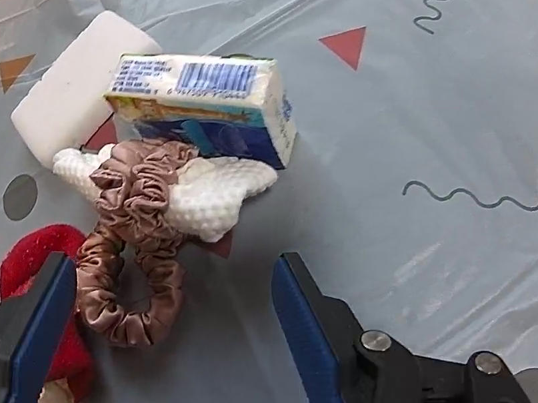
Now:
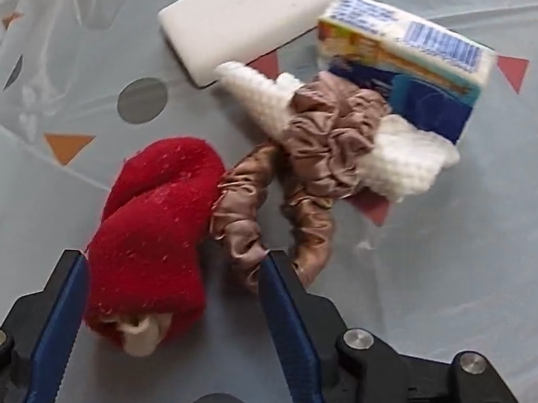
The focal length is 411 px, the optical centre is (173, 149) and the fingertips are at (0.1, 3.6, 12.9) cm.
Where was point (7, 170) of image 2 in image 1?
out of view
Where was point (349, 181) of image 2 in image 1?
[165, 236]
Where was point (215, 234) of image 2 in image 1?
[77, 306]
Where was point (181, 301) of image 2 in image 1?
[65, 367]
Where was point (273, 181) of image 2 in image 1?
[126, 243]
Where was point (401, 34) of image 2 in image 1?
[173, 83]
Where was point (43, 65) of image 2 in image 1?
out of view
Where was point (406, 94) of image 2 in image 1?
[204, 134]
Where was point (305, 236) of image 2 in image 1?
[155, 289]
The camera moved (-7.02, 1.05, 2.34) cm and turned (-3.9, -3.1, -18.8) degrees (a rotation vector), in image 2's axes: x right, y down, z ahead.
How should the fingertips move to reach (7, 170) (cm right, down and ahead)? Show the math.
In image 1: out of view, so can't triangulate
Depth by eye ≈ 23.9 cm
Right of the camera ≈ -10.2 cm
Down from the camera ≈ 1.3 cm
Offset = (right, down, depth) - fingertips = (-10.2, 1.3, 23.9) - (0.1, 3.6, 12.9) = (-10.3, -2.3, 11.0) cm
If I closed now, would that point be between the fingertips? no
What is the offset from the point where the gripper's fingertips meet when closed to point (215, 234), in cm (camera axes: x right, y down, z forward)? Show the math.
In image 1: (77, 306)
Lens distortion: too large to triangulate
Depth by eye ≈ 15.7 cm
Right of the camera = (x - centre x) * depth / focal length = (215 - 173) * 15.7 / 411 = 1.6 cm
Down from the camera = (y - centre y) * depth / focal length = (234 - 149) * 15.7 / 411 = 3.2 cm
Offset = (right, down, depth) - fingertips = (1.6, 3.2, 15.7) - (0.1, 3.6, 12.9) = (1.5, -0.4, 2.8) cm
If I closed now, would that point be between the fingertips? no
